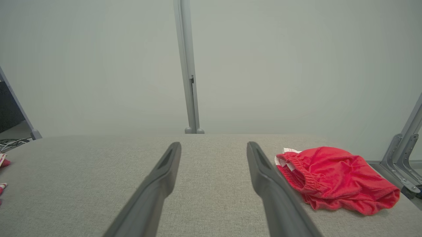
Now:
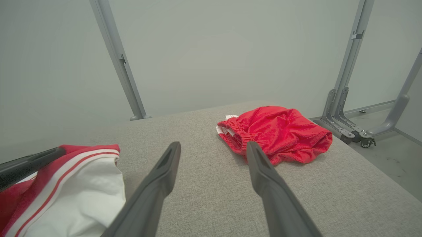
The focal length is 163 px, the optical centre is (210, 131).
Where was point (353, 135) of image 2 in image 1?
[418, 190]
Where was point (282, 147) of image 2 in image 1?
[345, 194]
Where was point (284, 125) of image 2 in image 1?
[347, 171]
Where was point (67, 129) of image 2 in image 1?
[133, 128]
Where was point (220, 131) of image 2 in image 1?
[278, 163]
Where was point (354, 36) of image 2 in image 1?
out of view
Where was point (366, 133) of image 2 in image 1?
out of view
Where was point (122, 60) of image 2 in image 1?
[191, 80]
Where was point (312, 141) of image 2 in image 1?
[376, 194]
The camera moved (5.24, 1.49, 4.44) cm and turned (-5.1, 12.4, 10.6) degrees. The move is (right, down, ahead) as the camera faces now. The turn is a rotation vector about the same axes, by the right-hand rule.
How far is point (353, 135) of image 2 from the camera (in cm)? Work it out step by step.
In image 1: (418, 190)
Lens distortion: too large to triangulate
Estimated depth ≈ 77.7 cm
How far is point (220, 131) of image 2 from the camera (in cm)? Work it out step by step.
In image 1: (278, 163)
Lens distortion: small
Without the rotation = (278, 163) rotated by (5.1, -12.4, -10.6) degrees = (242, 138)
Shift in x = 242 - 220 = 22 px
Pixels from centre = 242 - 210 = 32 px
Depth = (focal length * move right - pixels from centre * move ahead) / shift = (163 * 5.24 - 32 * 4.44) / 22 = (854.12 - 142.08) / 22 = 712.04 / 22 = 32.4 cm
